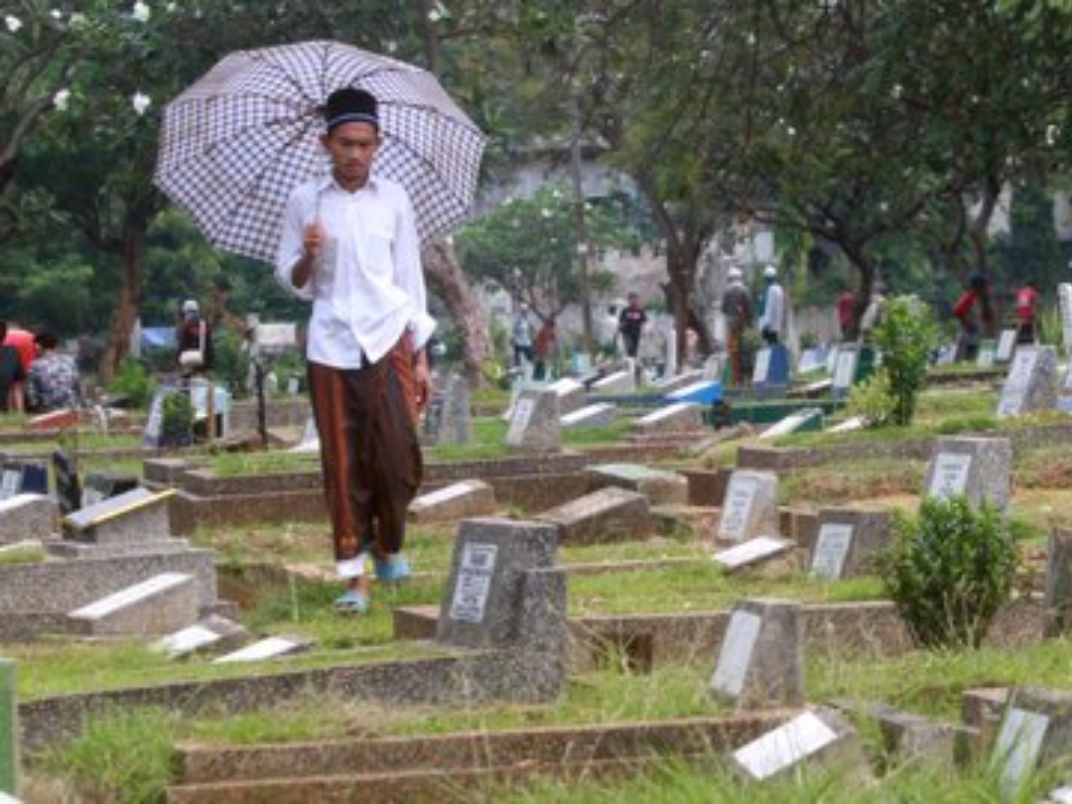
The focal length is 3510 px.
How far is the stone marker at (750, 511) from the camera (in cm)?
1396.1
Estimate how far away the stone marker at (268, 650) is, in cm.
1050.8
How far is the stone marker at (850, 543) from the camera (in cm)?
1219.5
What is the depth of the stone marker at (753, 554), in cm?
1265.6
